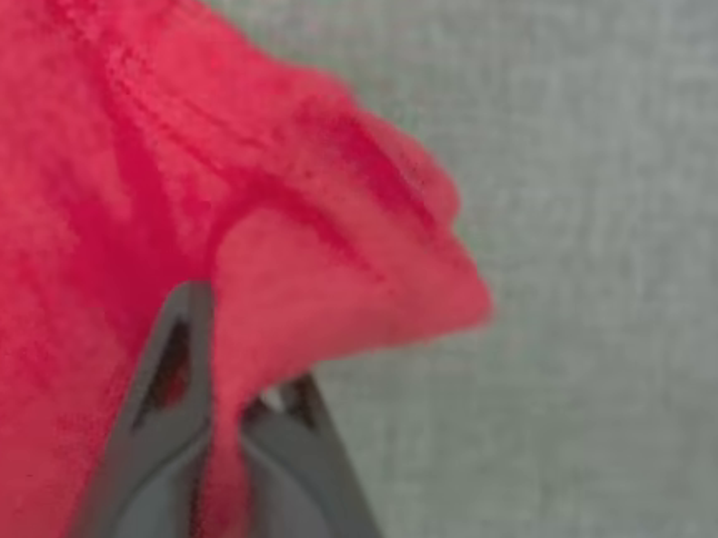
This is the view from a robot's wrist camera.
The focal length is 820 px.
the garment located at (311,203) distance from viewpoint ... 13.9 cm
extra camera distance the point at (414,507) compared to the point at (167,95) ... 2.4 cm
the point at (328,93) → the garment located at (311,203) length ... 2.0 cm
the point at (167,95) distance from the point at (502,303) ... 7.3 cm
closest to lens, the point at (660,268) or the point at (328,93) ... The point at (328,93)
lens-to-point at (502,303) distance ... 15.8 cm
camera-to-point at (361,5) distance ... 14.5 cm
